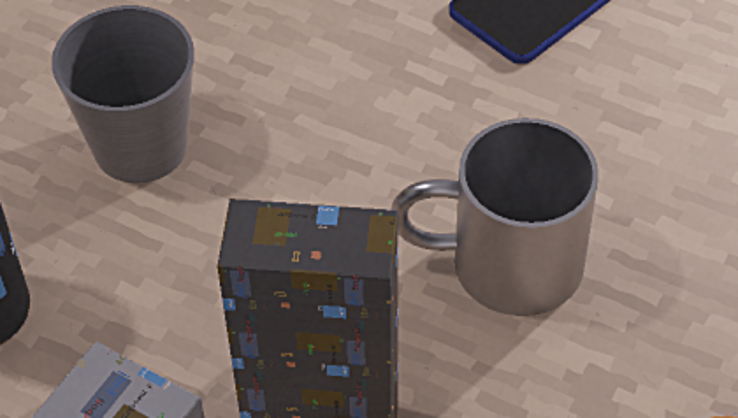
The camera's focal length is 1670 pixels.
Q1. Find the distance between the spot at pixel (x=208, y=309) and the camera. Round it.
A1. Maybe 0.94 m.

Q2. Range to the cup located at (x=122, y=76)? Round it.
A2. Approximately 1.00 m.

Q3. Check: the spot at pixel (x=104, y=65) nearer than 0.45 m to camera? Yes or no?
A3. No

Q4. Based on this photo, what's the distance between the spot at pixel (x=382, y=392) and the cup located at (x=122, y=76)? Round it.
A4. Best guess: 0.30 m.

